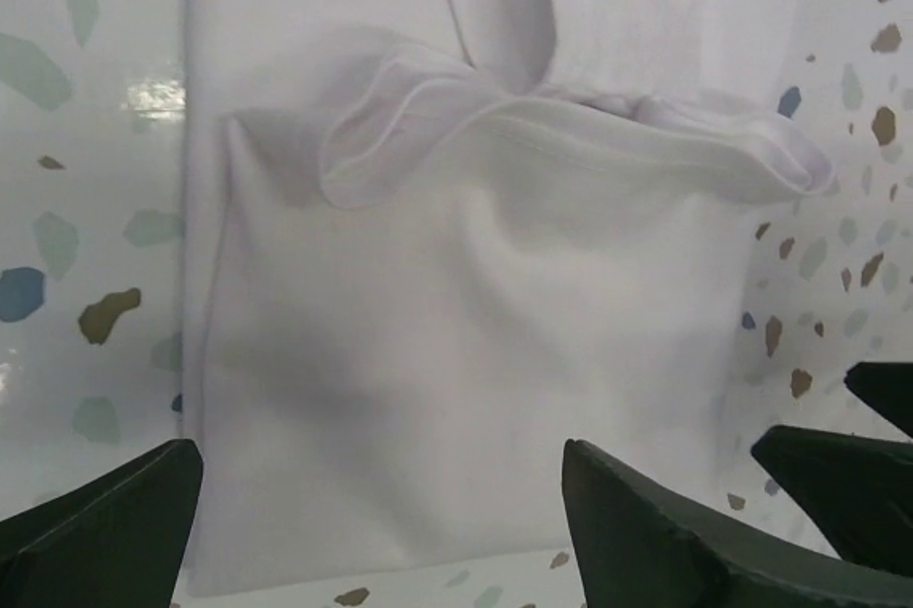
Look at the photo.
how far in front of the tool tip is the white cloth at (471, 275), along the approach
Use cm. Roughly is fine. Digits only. 8
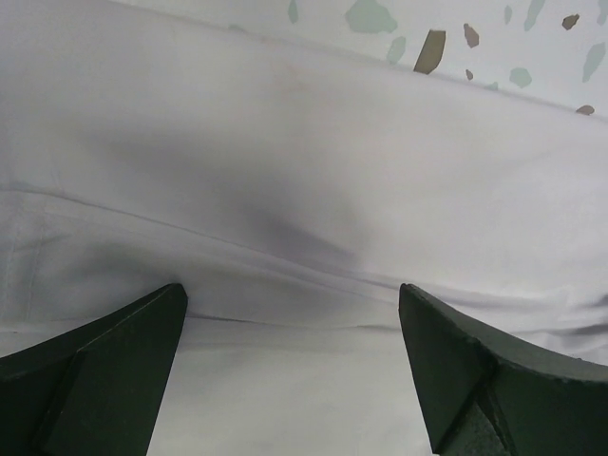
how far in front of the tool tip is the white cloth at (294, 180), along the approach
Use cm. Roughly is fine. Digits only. 3
